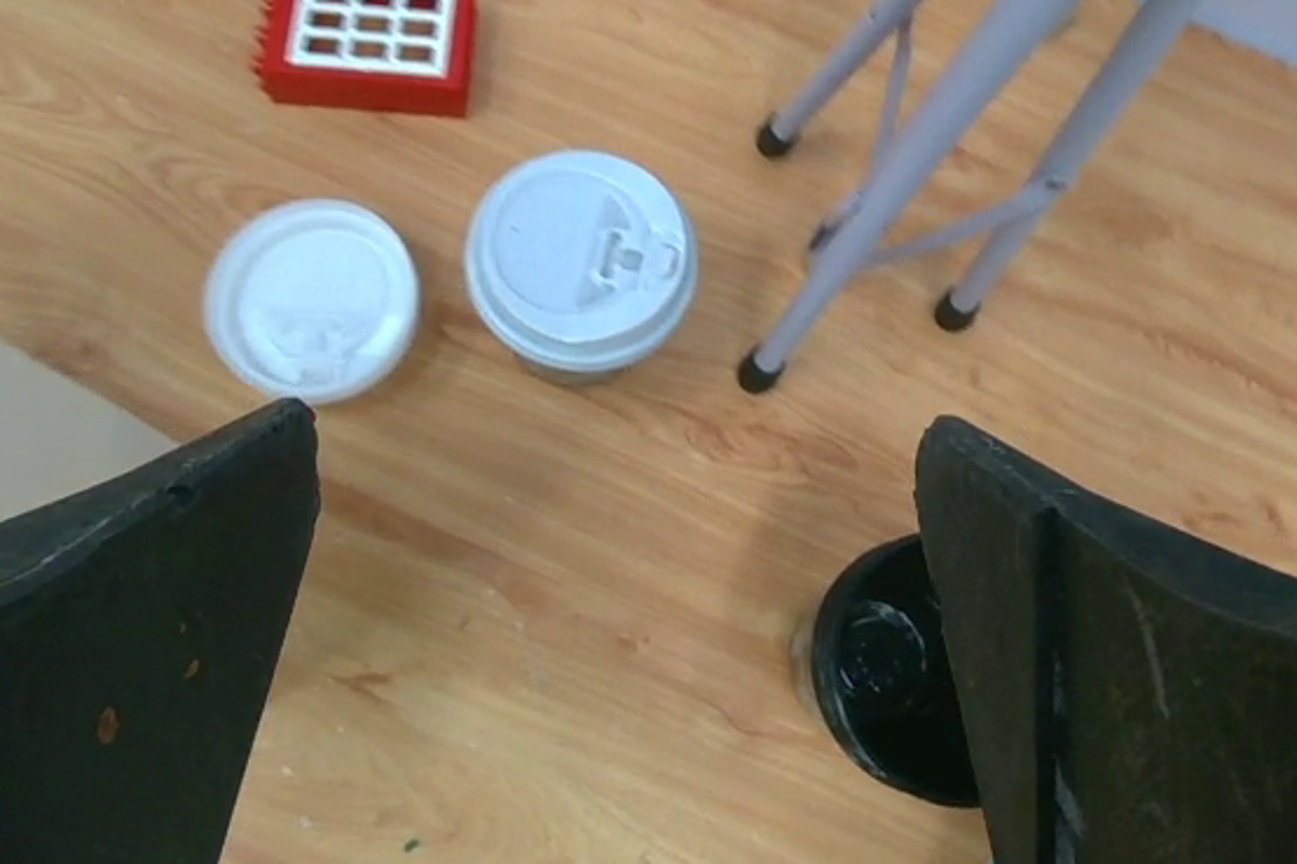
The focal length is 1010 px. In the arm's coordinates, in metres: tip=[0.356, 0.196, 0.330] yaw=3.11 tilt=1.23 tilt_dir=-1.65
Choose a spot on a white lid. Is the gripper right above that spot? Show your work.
White lid: at (310, 296)
Spot straight below the gripper: (562, 588)
Offset right in the image ≈ -0.118 m
Offset up in the image ≈ 0.124 m
Image right, in the arm's axes = (cos(yaw), sin(yaw)) = (cos(3.11), sin(3.11)) = (-1.000, 0.032)
Image up, in the arm's axes = (-sin(yaw), cos(yaw)) = (-0.032, -1.000)
Move = offset right * image right + offset up * image up = -0.118 * (-1.000, 0.032) + 0.124 * (-0.032, -1.000) = (0.114, -0.128) m
New position = tip + move = (0.356, 0.196) + (0.114, -0.128) = (0.470, 0.068) m
Length of the move = sqrt(0.114^2 + (-0.128)^2) = 0.171 m
Lined up (within 0.02 m)? 0.171 >= 0.02, so no
